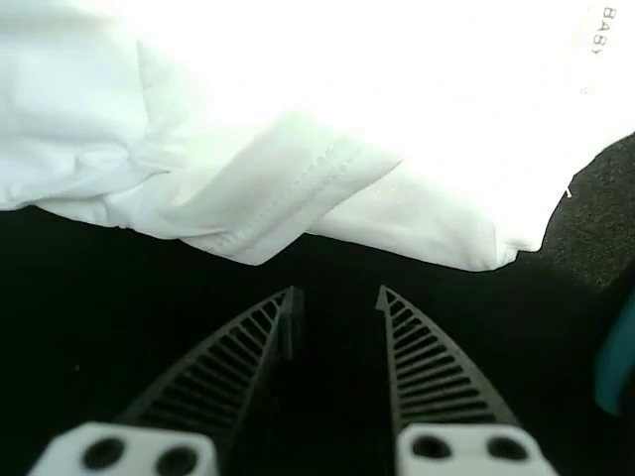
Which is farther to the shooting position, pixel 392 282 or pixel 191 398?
pixel 392 282

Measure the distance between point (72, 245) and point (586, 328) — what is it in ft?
0.752

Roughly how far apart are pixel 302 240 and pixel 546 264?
0.103 metres

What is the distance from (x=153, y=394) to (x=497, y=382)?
17.8 centimetres

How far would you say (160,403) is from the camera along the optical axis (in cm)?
8.8

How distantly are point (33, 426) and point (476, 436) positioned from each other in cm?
24.3

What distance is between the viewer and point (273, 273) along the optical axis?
0.645 ft

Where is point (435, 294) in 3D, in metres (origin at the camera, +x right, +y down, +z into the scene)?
(0.054, 0.028, 0.199)

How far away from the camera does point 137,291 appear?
0.203 meters

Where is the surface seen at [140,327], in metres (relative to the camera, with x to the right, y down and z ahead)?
(-0.080, 0.045, 0.210)

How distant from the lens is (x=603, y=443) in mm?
228

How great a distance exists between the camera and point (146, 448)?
0.242 feet

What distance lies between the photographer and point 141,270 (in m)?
0.199

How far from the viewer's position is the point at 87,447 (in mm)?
73

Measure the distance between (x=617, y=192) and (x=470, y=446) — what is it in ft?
0.484

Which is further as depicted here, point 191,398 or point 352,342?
point 352,342

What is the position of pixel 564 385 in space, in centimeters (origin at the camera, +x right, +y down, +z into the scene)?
(12.0, 7.4, 21.5)

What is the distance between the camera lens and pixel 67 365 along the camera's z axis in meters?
0.220

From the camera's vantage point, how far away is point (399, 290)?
0.198 meters

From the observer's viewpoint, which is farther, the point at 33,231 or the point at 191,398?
the point at 33,231

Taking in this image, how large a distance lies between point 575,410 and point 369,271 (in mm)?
128
